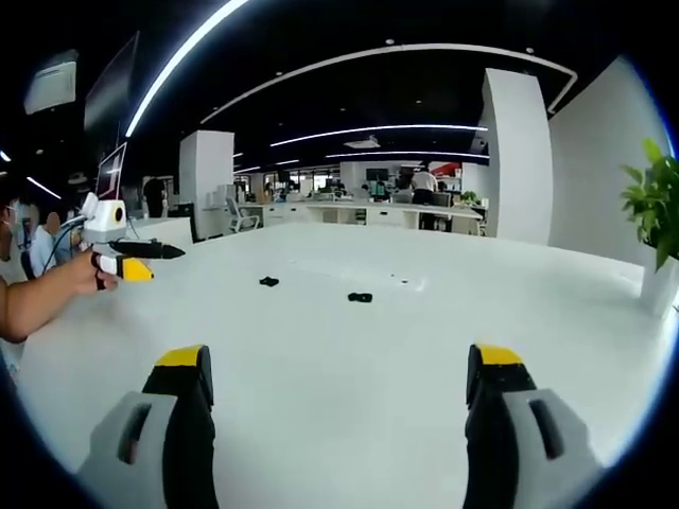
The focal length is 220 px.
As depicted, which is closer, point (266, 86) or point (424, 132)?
point (266, 86)

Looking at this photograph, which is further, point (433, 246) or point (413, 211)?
point (413, 211)

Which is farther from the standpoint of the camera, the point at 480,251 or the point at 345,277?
the point at 480,251

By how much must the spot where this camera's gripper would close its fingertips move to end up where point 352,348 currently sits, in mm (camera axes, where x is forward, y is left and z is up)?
(73, -3, -36)

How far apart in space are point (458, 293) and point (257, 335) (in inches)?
11.14

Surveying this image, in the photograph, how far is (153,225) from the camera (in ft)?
4.982

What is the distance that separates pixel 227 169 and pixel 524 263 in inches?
212.13

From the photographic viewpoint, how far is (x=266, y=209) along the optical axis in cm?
304.0

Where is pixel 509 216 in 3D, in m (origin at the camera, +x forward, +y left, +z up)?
(1.807, -1.780, 0.375)

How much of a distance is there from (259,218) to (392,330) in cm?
339.8

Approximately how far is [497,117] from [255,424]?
2.705 metres

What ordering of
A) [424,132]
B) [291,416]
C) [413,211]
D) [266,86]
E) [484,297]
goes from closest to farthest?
[291,416] < [484,297] < [413,211] < [266,86] < [424,132]

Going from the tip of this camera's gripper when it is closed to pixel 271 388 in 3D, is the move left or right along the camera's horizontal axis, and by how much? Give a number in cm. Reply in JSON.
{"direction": "left", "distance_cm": 6.4}

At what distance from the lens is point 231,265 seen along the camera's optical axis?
0.445 metres

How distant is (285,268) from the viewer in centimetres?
42.8

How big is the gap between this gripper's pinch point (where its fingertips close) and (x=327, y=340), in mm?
94

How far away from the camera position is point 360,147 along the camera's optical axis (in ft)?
14.795

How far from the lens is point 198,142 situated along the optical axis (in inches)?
145.45

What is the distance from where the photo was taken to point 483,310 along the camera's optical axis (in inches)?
9.69

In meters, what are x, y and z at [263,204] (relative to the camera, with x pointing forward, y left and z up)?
(3.423, 1.200, 0.788)

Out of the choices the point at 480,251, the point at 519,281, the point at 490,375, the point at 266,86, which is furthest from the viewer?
the point at 266,86

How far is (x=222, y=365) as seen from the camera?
16.6cm

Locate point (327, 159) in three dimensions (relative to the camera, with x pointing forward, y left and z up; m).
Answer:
(4.690, 0.241, 2.078)

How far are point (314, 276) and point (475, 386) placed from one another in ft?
1.097

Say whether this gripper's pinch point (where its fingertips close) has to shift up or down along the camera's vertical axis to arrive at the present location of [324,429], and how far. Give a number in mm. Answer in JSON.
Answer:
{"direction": "down", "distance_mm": 60}

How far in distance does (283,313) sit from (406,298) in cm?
16.7

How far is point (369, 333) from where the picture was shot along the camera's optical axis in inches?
8.82
